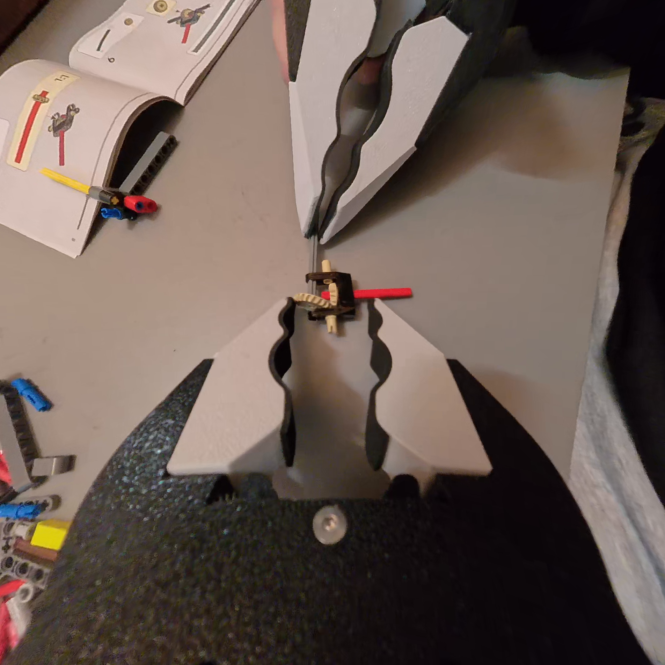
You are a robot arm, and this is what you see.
distance from camera to the surface at (142, 145) in metres?
Answer:
In this image, the depth of the surface at (142, 145) is roughly 0.191 metres.
distance from camera to the surface at (514, 239) in metres?
Answer:
In this image, the depth of the surface at (514, 239) is roughly 0.158 metres.
distance from camera to the surface at (361, 396) in metres?
Answer:
In this image, the depth of the surface at (361, 396) is roughly 0.143 metres.
distance from camera to the surface at (500, 448) in metres?
Answer:
In this image, the depth of the surface at (500, 448) is roughly 0.067 metres.
distance from camera to the surface at (477, 235) in metres?
Answer:
In this image, the depth of the surface at (477, 235) is roughly 0.160 metres.
